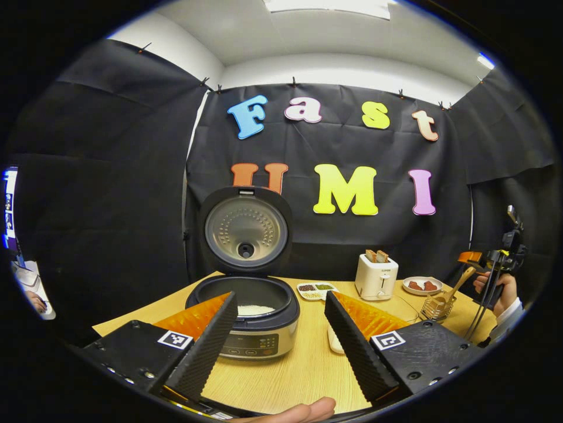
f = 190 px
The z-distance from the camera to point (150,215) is 760 millimetres.
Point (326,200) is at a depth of 920 millimetres.
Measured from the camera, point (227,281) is 405 millimetres away.
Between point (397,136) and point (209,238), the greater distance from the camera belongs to point (397,136).
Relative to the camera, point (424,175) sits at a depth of 805 millimetres.
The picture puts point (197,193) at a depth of 979 millimetres.
